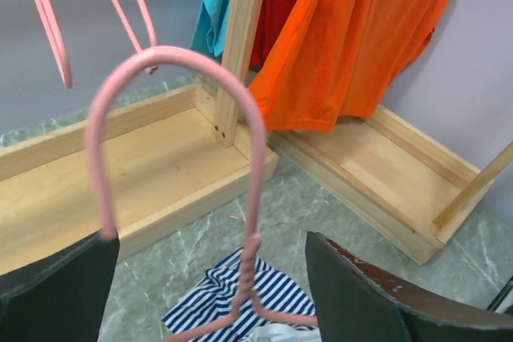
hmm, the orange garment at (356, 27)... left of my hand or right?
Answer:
right
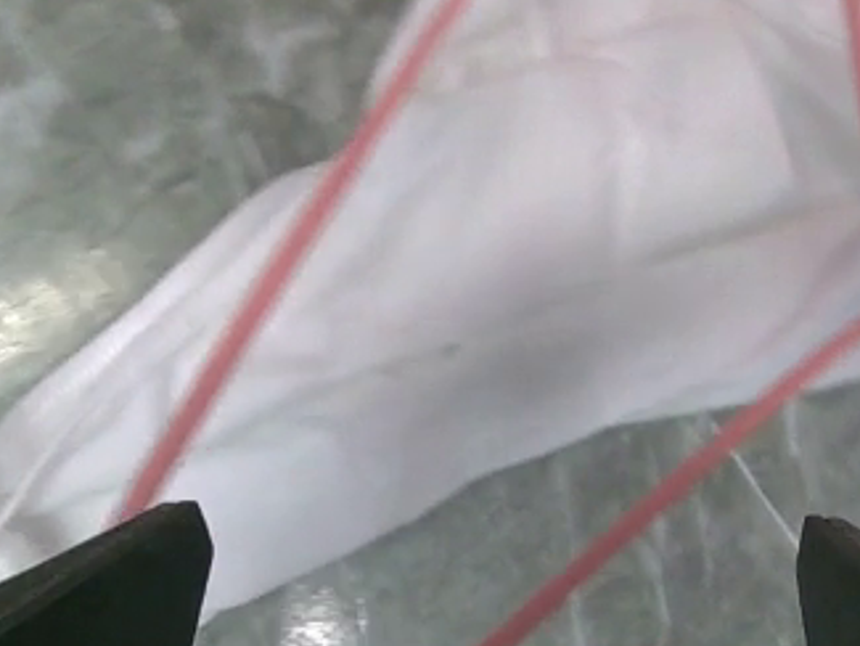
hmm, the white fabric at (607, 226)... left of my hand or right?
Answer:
right
